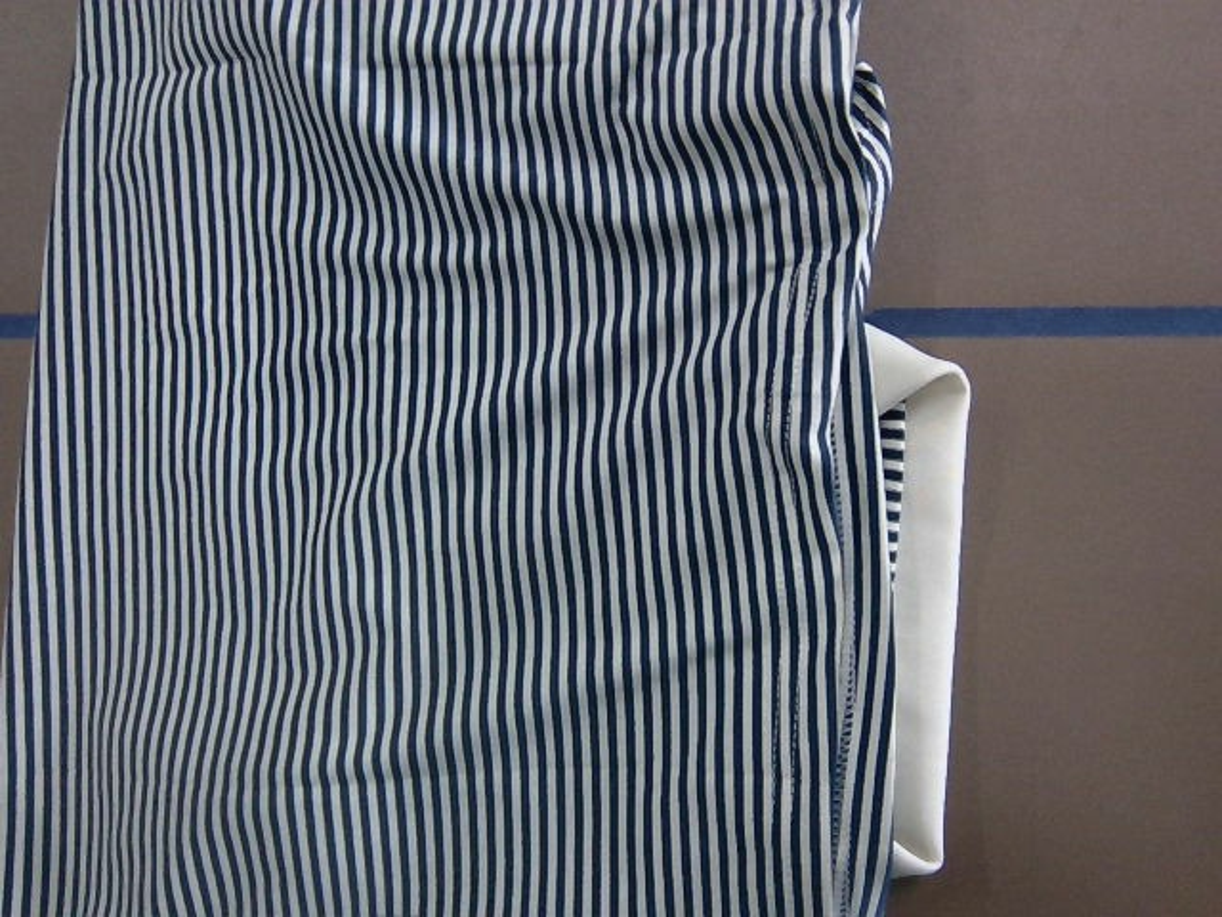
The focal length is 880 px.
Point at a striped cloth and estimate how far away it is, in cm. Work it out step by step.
Pixel: (451, 572)
Endpoints: (23, 457), (879, 457)
Size in the image = 879 - 23 = 856 px
Real size ~ 31.7 cm
Distance = focal length * real size / size in the image = 880 * 31.7 / 856 = 32.6 cm
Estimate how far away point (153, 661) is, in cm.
32.8
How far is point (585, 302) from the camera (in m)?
0.31
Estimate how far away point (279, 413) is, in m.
0.32
